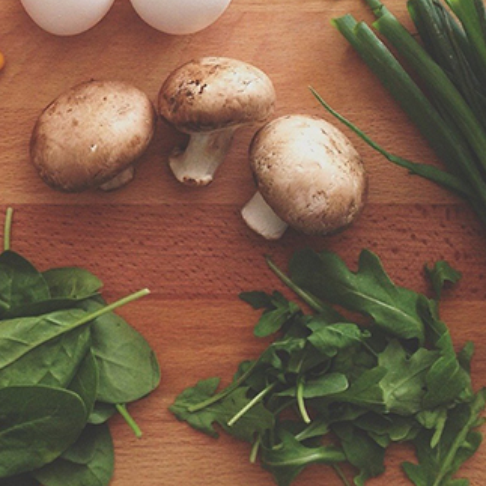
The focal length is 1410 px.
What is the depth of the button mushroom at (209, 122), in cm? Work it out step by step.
Endpoints: (205, 57), (205, 185)
Real size ≈ 4.9 cm
Apparent size = 185 - 57 = 128 px
Distance = focal length × real size / apparent size = 1410 × 4.9 / 128 = 54.0 cm
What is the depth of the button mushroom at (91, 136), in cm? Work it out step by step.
Endpoints: (30, 136), (153, 136)
Real size ≈ 4.7 cm
Apparent size = 153 - 30 = 123 px
Distance = focal length × real size / apparent size = 1410 × 4.7 / 123 = 53.9 cm
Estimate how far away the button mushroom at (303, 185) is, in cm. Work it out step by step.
Endpoints: (252, 176), (366, 176)
Real size ≈ 4.3 cm
Apparent size = 366 - 252 = 114 px
Distance = focal length × real size / apparent size = 1410 × 4.3 / 114 = 53.2 cm
